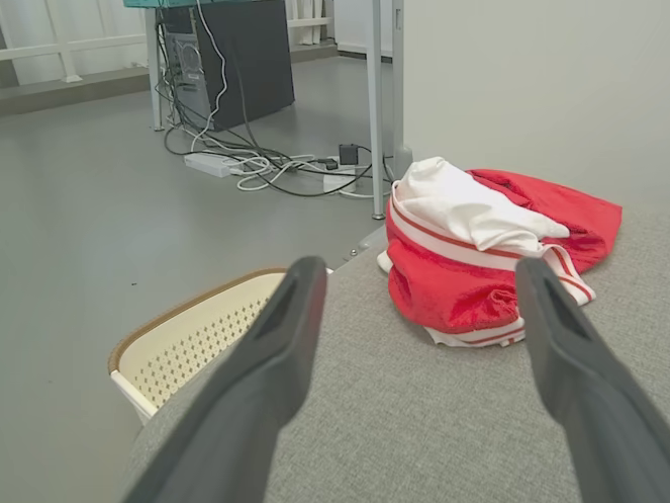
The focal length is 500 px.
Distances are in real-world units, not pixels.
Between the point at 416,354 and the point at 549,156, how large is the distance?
0.66 metres

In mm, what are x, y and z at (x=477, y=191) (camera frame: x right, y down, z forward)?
(93, -39, 314)

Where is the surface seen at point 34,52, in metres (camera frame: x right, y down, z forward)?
(-1.468, -0.989, 2.701)

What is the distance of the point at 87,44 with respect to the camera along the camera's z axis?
2.77 metres

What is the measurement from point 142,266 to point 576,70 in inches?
40.71

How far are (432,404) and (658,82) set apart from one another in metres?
0.66

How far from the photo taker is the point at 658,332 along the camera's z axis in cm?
27.7

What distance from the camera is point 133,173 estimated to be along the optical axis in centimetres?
181.7

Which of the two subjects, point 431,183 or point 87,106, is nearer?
point 431,183

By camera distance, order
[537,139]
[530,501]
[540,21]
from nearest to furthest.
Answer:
1. [530,501]
2. [540,21]
3. [537,139]

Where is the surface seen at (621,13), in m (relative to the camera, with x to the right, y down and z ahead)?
(0.414, -0.349, 0.646)

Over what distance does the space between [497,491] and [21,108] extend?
305.5 centimetres

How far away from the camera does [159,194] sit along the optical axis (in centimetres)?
161.8

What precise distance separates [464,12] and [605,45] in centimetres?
25.8

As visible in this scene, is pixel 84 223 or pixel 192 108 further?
pixel 192 108

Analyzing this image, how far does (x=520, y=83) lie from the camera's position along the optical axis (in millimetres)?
803

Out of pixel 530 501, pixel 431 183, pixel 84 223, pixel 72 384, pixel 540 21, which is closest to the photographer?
pixel 530 501

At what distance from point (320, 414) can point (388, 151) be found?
98.0cm

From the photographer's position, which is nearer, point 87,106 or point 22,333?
point 22,333

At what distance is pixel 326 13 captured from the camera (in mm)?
3430

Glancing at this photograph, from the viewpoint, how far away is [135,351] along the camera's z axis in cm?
70.7

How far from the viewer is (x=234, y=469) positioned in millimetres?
67

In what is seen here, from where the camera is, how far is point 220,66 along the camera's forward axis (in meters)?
2.00
